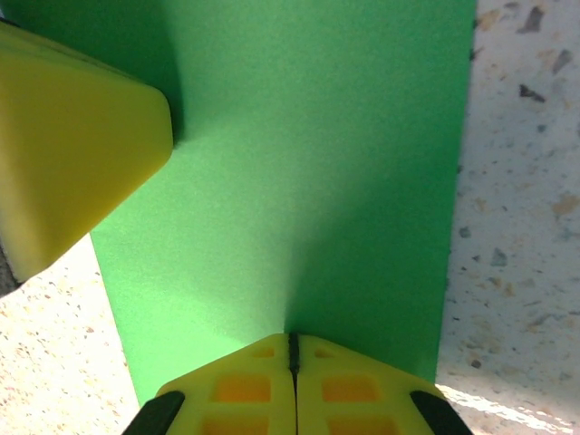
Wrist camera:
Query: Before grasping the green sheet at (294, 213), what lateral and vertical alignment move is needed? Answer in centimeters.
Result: 0.1 left and 4.0 up
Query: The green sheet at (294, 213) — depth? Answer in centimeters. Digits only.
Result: 7.7
